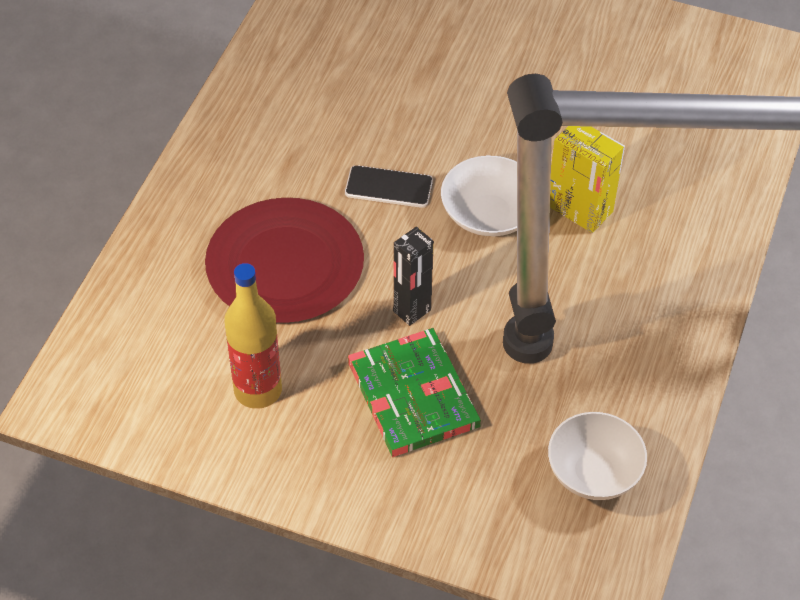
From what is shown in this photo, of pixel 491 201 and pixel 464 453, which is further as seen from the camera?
pixel 491 201

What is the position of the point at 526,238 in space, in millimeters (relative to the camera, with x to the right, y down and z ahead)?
(183, -89, 2358)

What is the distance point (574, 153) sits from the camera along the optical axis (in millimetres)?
2640

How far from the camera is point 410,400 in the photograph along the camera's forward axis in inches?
99.23

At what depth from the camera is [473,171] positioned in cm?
279.5

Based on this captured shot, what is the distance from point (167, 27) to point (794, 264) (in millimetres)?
1615

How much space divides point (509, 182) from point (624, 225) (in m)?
0.210

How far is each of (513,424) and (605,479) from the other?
0.168 meters

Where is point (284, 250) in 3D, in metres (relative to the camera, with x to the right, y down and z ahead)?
(-0.193, -0.083, 2.718)

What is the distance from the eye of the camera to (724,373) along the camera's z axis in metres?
2.582

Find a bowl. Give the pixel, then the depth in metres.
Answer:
(597,455), 2.485 metres

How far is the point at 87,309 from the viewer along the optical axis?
264.7 centimetres

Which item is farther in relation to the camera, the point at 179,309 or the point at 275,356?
the point at 179,309

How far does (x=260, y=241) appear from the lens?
2.729 m

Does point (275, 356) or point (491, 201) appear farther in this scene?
point (491, 201)

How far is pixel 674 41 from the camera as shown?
9.923 ft

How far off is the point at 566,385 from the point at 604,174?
0.352 metres

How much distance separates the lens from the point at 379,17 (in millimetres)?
3057
